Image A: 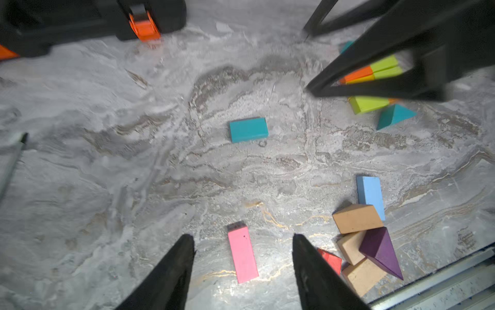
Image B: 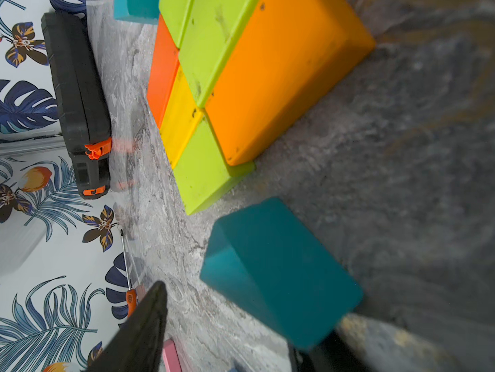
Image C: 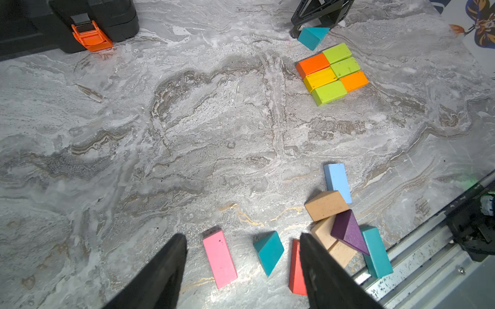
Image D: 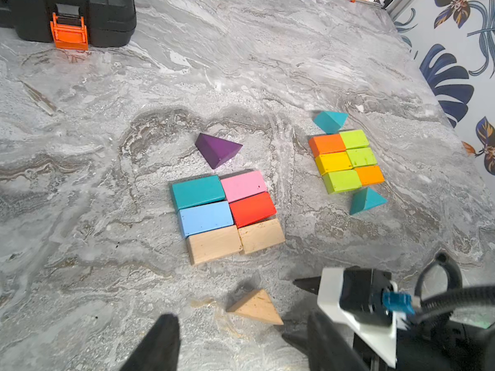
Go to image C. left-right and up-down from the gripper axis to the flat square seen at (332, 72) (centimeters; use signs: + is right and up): 17, 5
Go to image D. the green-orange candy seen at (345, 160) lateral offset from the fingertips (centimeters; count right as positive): 16
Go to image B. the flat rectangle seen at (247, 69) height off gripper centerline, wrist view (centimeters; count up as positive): 8
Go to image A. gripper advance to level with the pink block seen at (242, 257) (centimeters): 8
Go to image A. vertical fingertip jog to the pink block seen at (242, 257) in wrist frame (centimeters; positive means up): -14
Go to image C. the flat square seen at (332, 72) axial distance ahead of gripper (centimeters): 29
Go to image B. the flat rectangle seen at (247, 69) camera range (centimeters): 7
